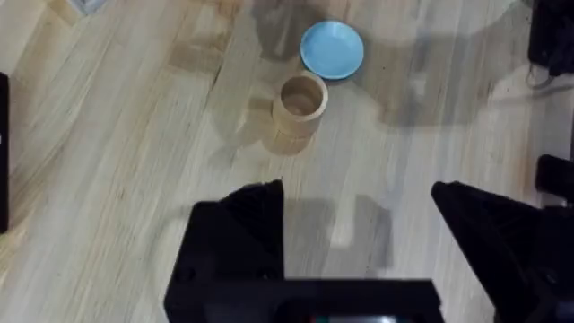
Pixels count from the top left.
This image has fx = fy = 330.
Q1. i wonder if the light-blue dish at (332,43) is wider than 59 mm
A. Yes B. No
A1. A

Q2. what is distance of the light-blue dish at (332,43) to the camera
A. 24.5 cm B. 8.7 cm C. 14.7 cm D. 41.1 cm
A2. D

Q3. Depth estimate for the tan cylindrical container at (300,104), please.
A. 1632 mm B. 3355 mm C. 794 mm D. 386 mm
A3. D

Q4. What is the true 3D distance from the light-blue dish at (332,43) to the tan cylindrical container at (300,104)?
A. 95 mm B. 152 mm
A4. A

